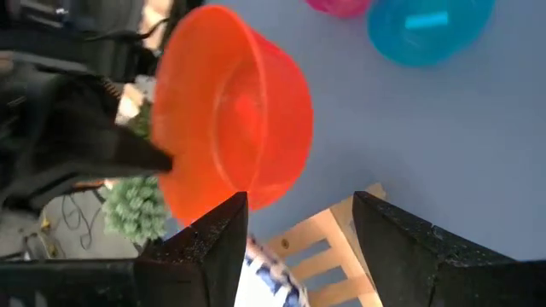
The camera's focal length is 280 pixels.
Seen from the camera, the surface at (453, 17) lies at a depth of 30.6 cm.
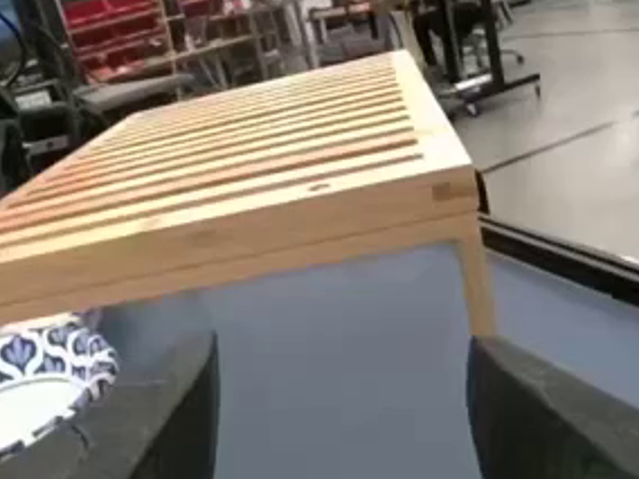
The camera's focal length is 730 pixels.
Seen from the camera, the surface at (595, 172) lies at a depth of 385.2 cm.
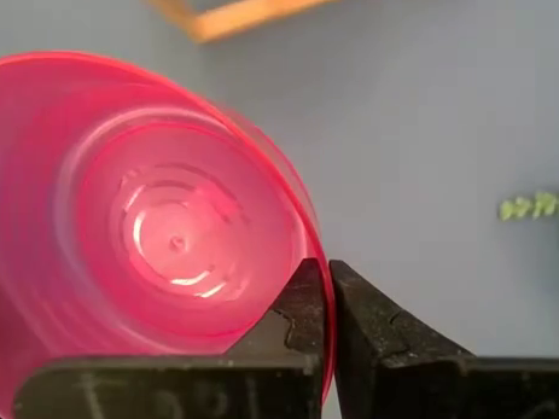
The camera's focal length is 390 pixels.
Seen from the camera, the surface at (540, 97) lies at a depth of 31.1 cm.
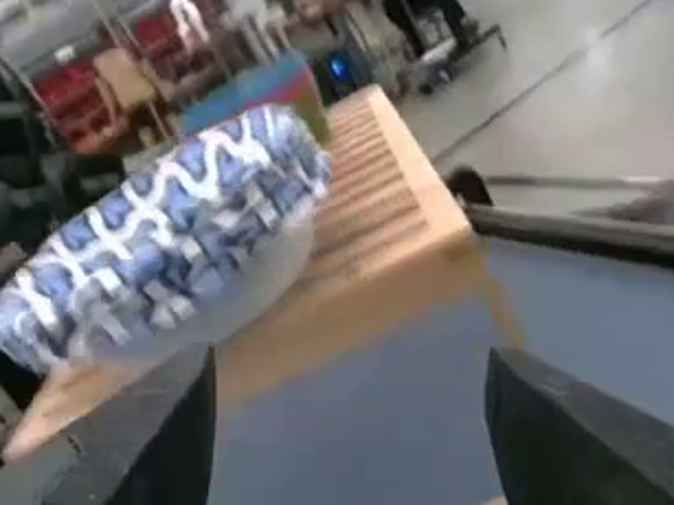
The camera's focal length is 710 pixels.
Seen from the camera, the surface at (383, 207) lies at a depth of 36.3 cm.
